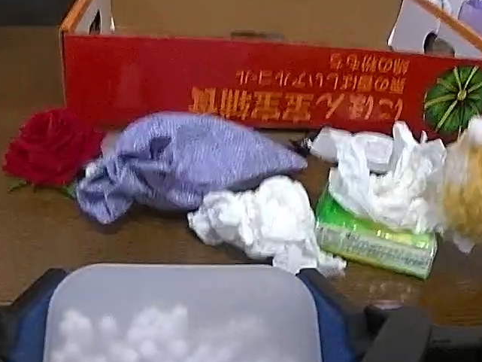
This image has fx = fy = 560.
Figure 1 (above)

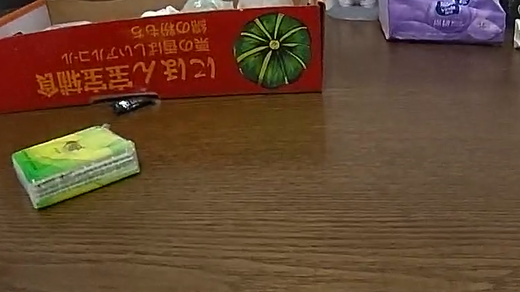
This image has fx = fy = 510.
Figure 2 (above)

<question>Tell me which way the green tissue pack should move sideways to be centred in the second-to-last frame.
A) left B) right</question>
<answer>A</answer>
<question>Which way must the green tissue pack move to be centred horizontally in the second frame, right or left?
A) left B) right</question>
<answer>B</answer>
